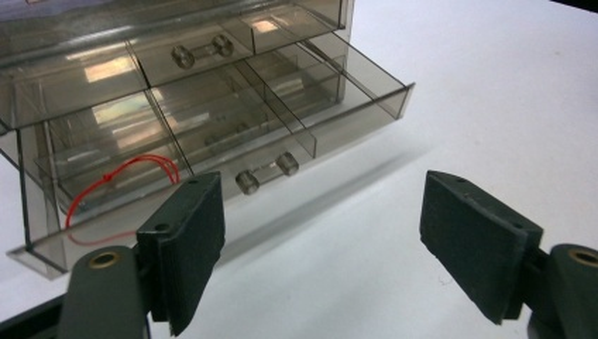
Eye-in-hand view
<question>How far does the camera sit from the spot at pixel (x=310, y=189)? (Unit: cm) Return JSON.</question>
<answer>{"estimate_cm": 22.9}</answer>
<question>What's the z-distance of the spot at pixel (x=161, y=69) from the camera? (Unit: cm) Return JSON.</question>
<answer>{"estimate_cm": 18.0}</answer>
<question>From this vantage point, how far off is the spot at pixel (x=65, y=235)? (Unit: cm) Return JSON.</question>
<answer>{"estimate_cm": 14.2}</answer>
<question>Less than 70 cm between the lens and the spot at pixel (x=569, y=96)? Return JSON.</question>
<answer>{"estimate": true}</answer>
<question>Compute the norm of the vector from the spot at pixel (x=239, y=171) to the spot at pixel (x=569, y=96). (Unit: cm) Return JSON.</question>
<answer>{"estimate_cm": 34.5}</answer>
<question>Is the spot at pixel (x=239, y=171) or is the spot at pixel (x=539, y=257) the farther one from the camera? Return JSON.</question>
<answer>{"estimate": "spot at pixel (x=239, y=171)"}</answer>
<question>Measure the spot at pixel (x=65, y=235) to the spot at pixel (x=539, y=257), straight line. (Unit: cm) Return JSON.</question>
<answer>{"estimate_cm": 17.9}</answer>
